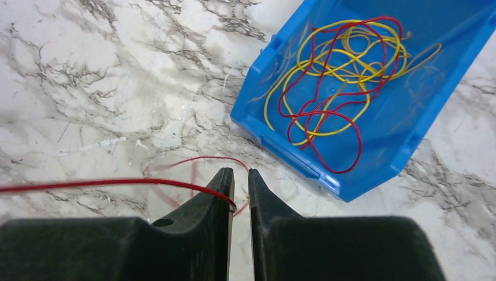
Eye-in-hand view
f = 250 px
Would lining up on the blue bin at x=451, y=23 mean heading right? yes
How much further along its pointing direction must the tool tip go to reach the level of the blue bin? (in centimetres) Use a full sentence. The axial distance from the jaws to the blue bin is 18.5 cm.
